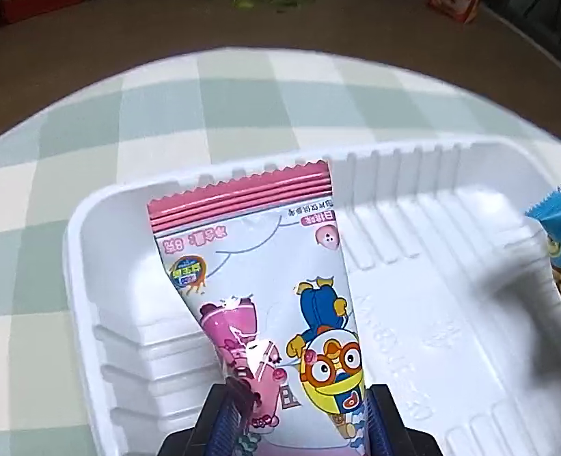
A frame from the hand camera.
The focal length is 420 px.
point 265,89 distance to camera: 0.309 metres.
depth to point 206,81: 0.307 metres.
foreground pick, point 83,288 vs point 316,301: Point 316,301.
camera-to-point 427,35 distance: 1.527 metres.
